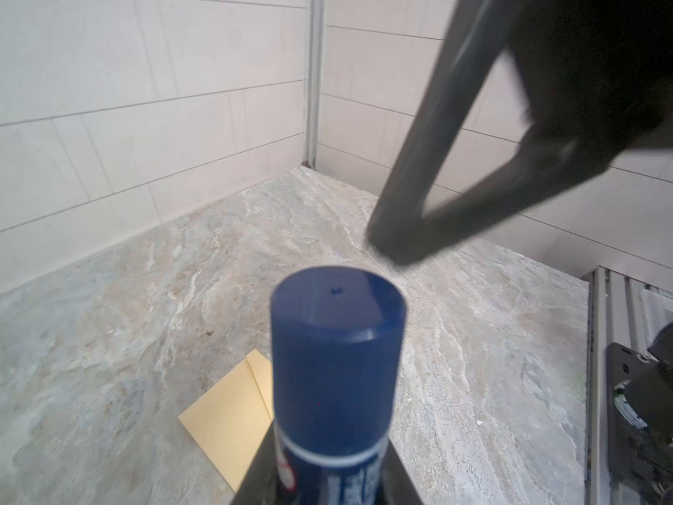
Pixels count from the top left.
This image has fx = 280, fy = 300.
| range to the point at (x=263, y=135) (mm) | 716 |
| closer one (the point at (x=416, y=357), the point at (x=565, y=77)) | point at (x=565, y=77) |
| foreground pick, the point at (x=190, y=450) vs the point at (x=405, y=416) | point at (x=190, y=450) |
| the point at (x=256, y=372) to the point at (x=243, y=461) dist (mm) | 90 |
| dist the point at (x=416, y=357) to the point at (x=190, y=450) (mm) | 287 |
